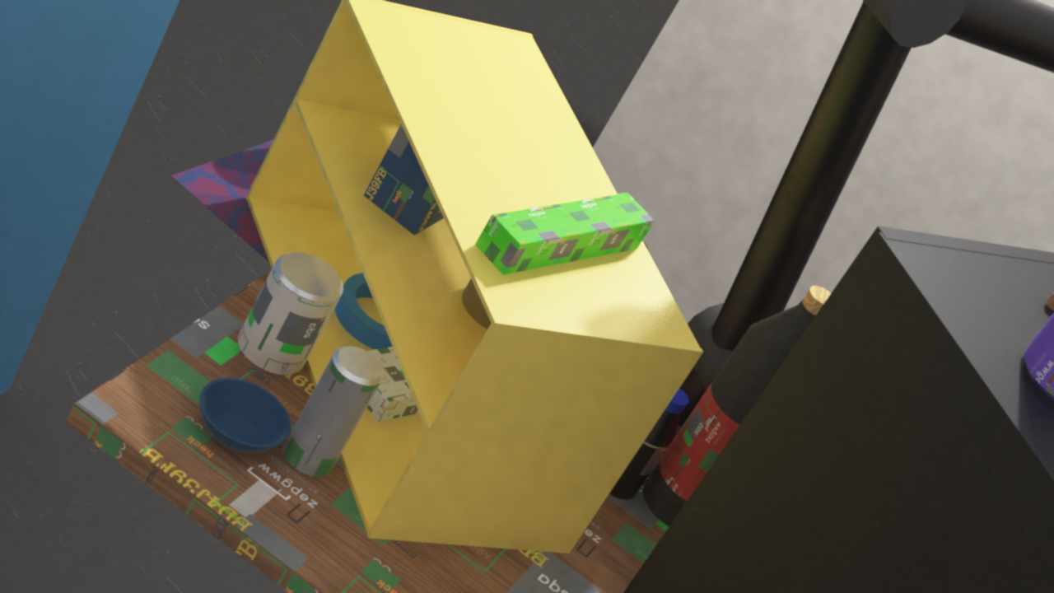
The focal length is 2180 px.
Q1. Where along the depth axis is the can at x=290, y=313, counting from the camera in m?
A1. 2.18

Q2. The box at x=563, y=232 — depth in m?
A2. 2.05

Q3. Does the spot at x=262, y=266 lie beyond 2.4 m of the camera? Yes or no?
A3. yes

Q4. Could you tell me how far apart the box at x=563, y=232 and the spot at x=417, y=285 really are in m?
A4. 0.22

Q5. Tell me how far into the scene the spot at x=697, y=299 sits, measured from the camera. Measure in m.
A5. 3.66

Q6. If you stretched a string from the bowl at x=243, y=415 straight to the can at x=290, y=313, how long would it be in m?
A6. 0.11

